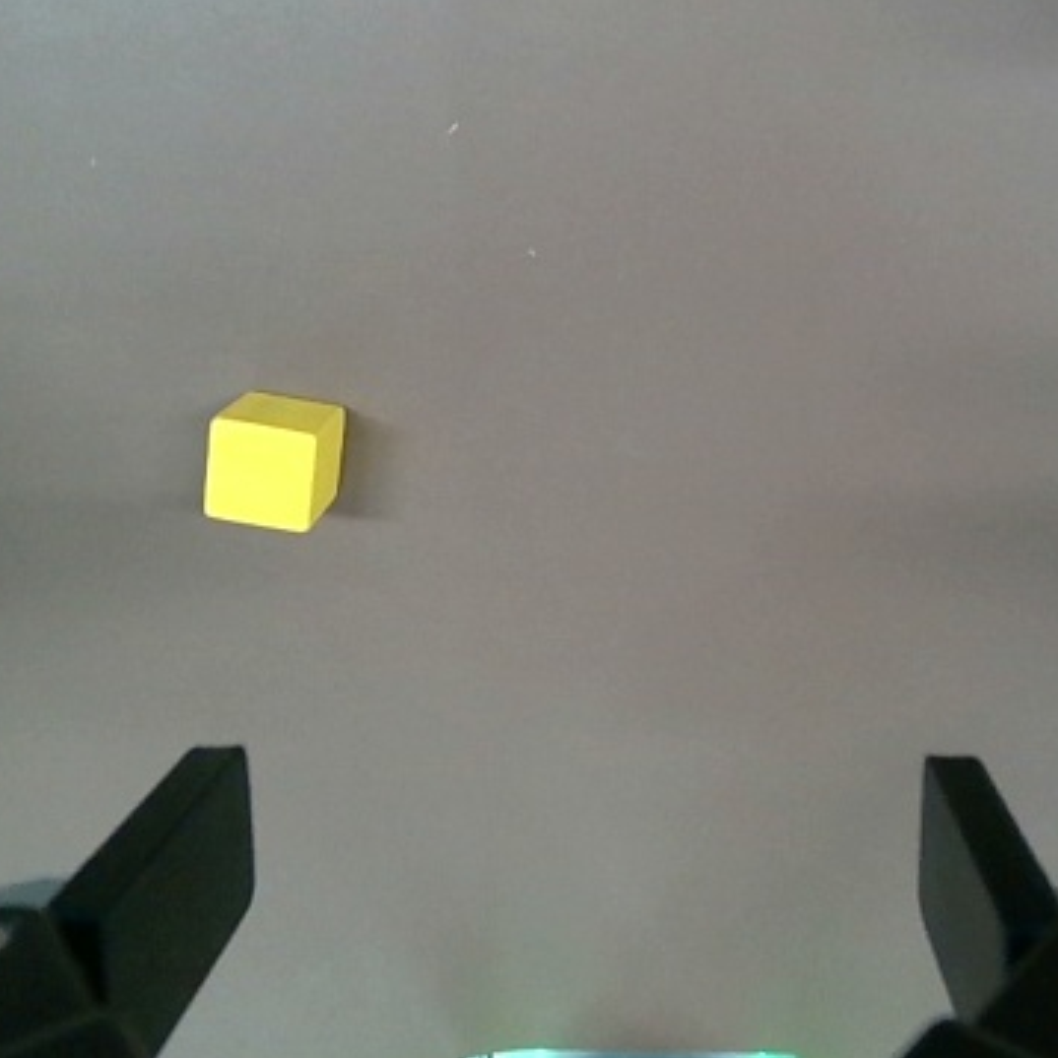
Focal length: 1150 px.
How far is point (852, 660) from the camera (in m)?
0.601
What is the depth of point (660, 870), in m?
0.632
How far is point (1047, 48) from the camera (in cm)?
52.7
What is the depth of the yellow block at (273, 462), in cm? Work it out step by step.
Real size ≈ 6.1 cm
Opposite edges: (264, 524), (283, 398)
Apparent size = √((283 - 264)² + (524 - 398)²) = 127 px
Distance = focal length × real size / apparent size = 1150 × 6.1 / 127 = 55.2 cm
